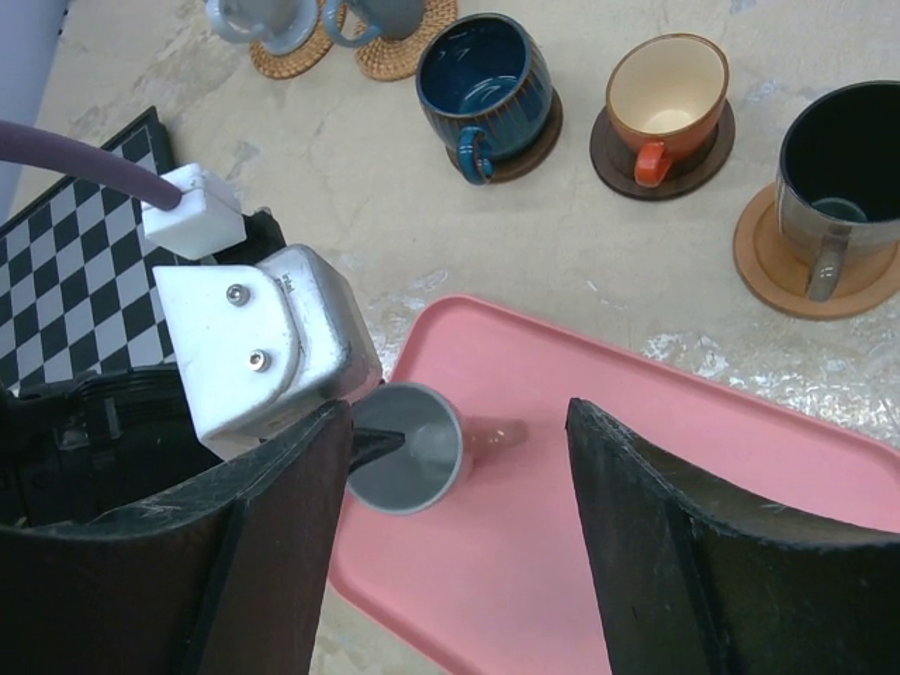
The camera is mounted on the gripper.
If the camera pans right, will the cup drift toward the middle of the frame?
yes

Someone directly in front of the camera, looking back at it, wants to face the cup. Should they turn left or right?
left

